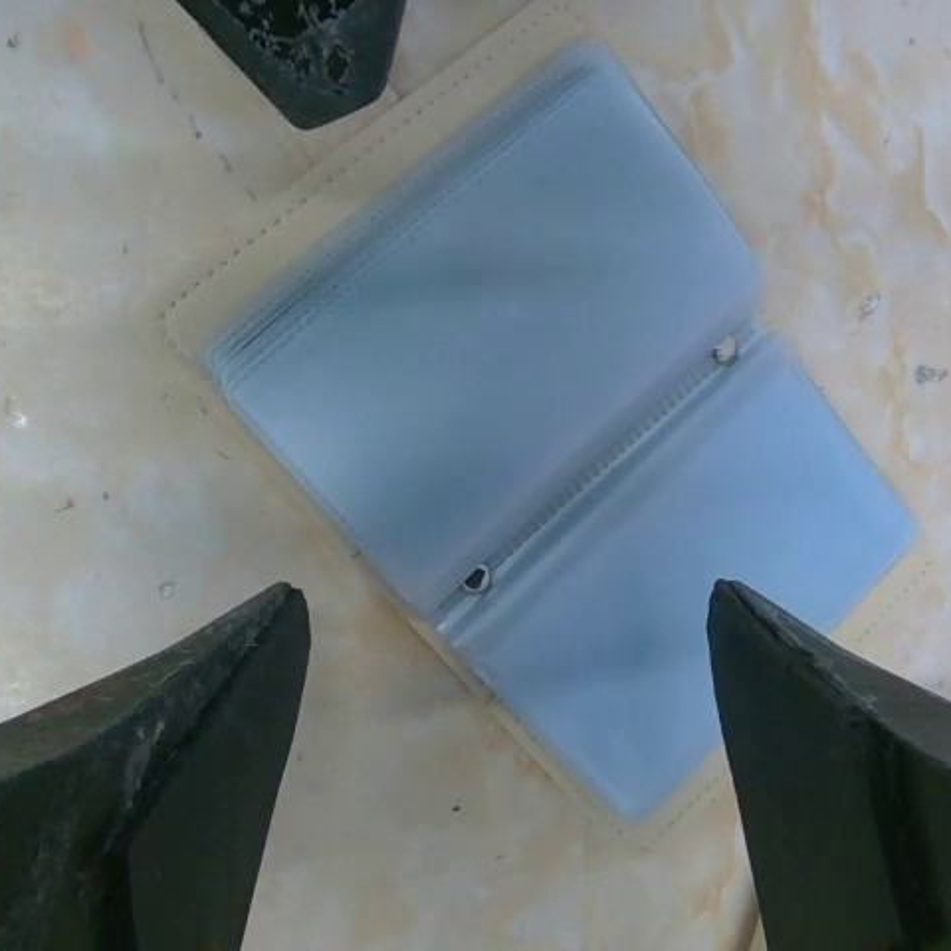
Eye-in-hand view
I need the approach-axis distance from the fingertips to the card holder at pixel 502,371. The card holder at pixel 502,371 is 4.1 centimeters ahead.
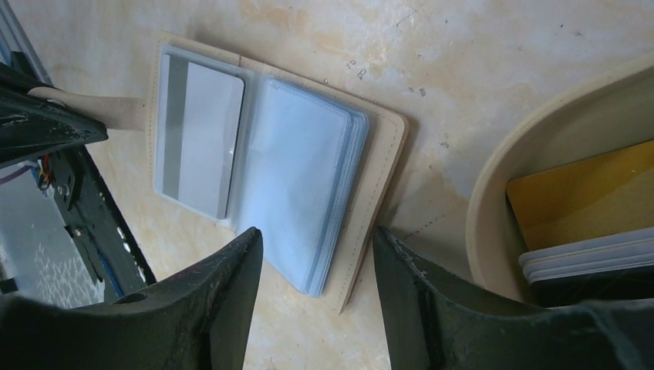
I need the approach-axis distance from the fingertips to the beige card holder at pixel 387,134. The beige card holder at pixel 387,134 is 2.6 centimeters ahead.
